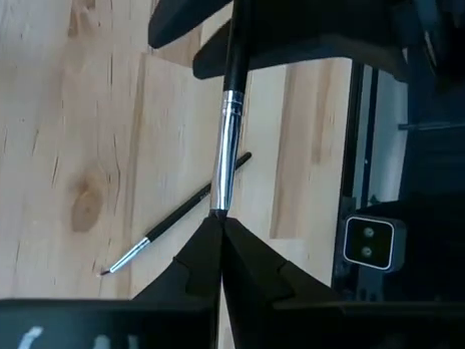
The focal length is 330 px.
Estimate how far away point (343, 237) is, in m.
0.319
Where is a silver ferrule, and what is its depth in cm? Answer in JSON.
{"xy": [231, 96], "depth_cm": 11.3}
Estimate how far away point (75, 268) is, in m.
0.190
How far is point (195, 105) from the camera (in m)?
0.230
